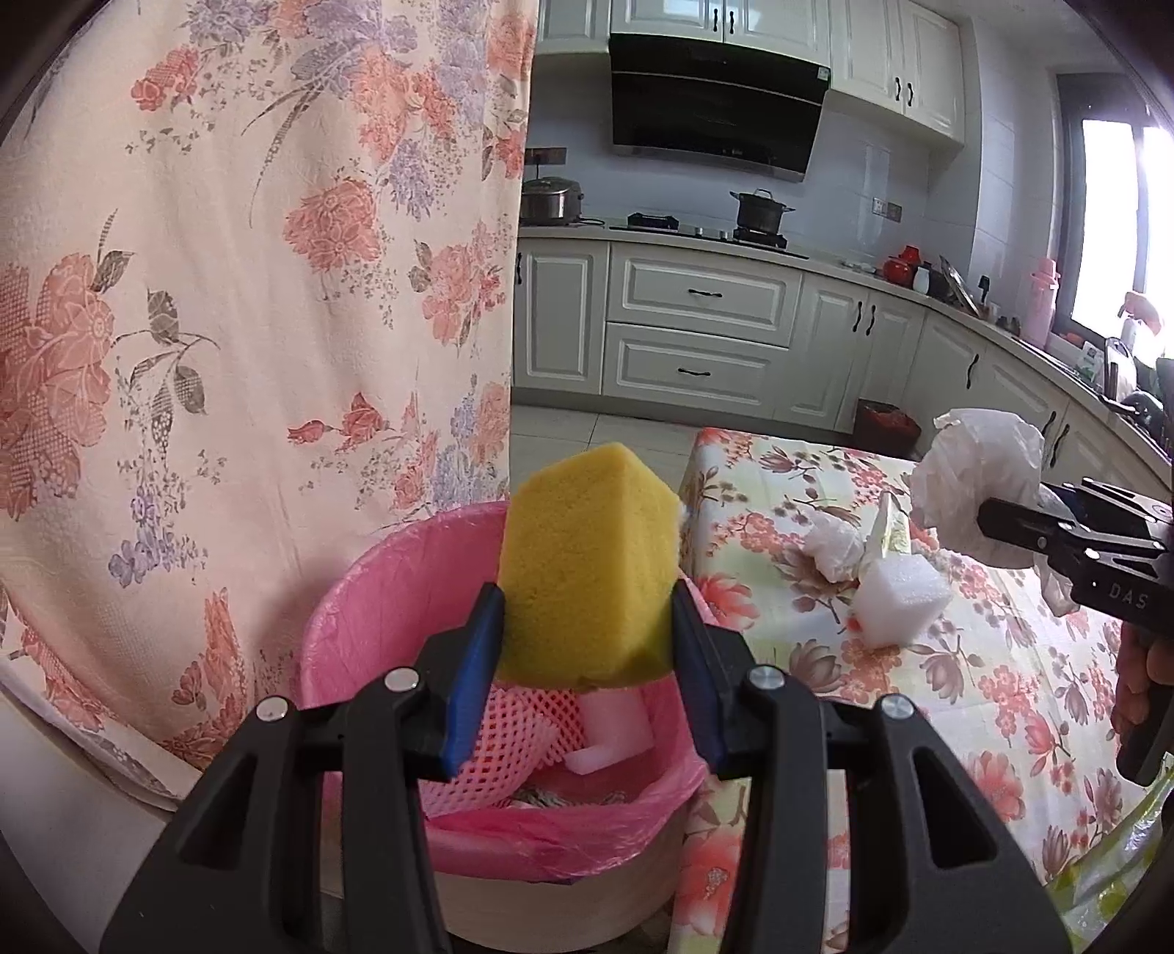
(1) Before I do anything, I need to know how wide the yellow sponge is.
Solution: 4.8 cm
(2) how far away is the white foam block near <902, 594> from the camera in this shot
Solution: 27.2 cm
